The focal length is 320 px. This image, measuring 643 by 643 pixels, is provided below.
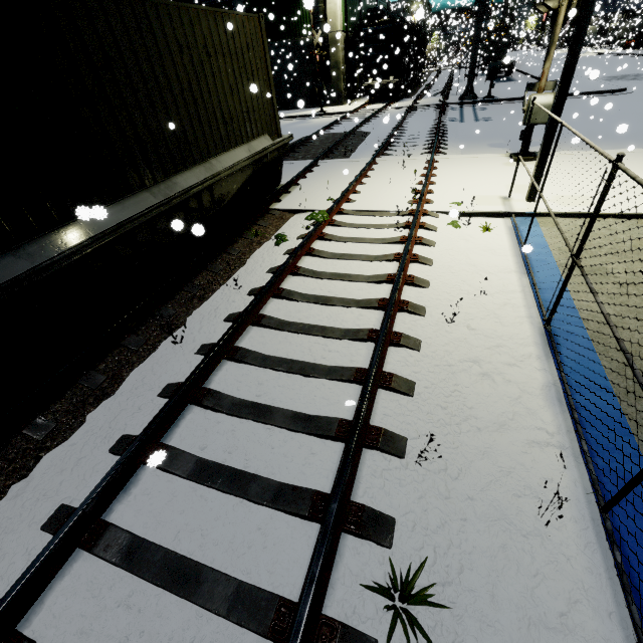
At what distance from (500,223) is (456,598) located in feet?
23.1

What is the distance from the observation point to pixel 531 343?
4.24m

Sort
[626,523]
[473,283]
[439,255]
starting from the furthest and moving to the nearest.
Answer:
[439,255]
[473,283]
[626,523]

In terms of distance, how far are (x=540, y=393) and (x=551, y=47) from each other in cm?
1020

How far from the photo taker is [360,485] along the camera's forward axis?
9.66 ft

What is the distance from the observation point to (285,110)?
3033 centimetres

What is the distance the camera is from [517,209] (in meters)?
7.30

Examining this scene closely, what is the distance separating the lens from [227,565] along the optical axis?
101 inches

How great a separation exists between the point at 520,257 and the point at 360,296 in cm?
323

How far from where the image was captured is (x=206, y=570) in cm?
253

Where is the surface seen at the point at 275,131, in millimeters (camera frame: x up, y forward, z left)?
(5468, 9234, 1313)

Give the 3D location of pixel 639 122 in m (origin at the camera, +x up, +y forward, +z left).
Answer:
(8.52, 13.73, -13.58)

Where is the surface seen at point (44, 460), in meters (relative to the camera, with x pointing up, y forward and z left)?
(-1.56, 3.60, 3.10)

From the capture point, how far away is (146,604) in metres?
2.43

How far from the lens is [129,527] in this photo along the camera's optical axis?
2.87 m

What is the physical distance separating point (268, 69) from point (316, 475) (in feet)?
31.9

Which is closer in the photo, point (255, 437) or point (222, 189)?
point (255, 437)

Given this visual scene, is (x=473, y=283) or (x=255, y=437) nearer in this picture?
(x=255, y=437)

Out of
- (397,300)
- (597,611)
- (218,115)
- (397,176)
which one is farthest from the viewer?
(397,176)

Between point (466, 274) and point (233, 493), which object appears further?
point (466, 274)

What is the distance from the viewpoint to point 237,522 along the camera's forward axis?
2.81 m

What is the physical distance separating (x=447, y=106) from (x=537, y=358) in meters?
23.6

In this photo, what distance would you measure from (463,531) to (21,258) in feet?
17.8
